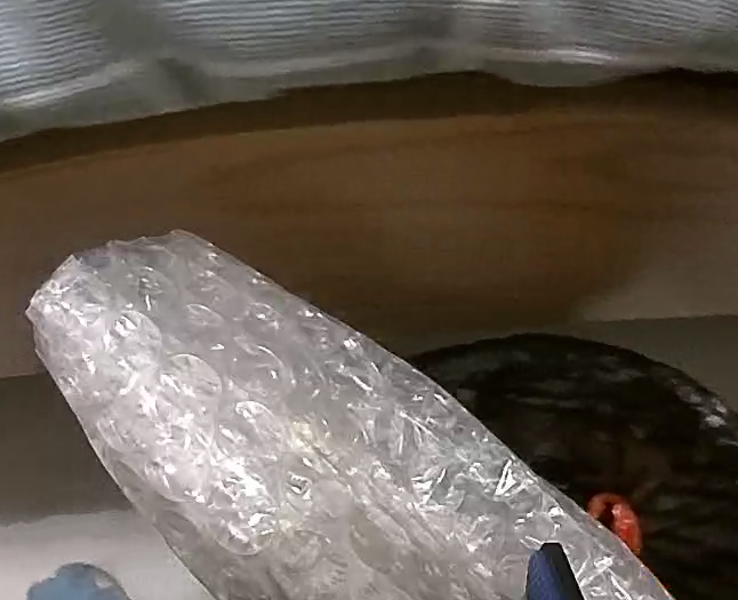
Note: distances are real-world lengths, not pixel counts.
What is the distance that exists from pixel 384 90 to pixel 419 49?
0.173ft

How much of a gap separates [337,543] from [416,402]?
0.02m

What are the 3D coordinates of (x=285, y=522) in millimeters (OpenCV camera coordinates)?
(-12, 30, 93)

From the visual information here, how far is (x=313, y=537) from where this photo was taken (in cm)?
9.3

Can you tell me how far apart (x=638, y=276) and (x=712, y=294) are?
0.05 metres

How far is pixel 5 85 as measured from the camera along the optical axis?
9.2cm

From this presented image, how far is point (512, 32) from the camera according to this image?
92 mm

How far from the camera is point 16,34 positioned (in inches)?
3.40

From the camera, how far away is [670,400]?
294mm

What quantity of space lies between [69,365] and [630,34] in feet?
0.32

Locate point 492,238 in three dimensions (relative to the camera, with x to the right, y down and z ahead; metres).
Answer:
(0.037, -0.019, 0.212)

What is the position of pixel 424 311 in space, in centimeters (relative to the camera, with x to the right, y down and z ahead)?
(2.1, 0.4, 26.9)

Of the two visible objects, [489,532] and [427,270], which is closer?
[489,532]

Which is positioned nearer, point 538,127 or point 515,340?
point 538,127

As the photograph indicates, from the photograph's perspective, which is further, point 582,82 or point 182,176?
point 182,176

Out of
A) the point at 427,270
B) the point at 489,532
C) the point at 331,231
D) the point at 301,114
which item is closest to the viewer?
the point at 489,532

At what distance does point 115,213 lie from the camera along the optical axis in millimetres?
172

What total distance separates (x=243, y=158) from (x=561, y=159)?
0.252 ft

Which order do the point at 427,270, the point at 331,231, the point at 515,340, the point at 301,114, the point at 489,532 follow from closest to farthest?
the point at 489,532 → the point at 301,114 → the point at 331,231 → the point at 427,270 → the point at 515,340

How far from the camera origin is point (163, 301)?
106 millimetres

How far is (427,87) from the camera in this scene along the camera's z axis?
0.15 meters

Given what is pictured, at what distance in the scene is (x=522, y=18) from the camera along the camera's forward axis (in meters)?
0.09

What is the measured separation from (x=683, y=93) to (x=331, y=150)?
0.275 feet
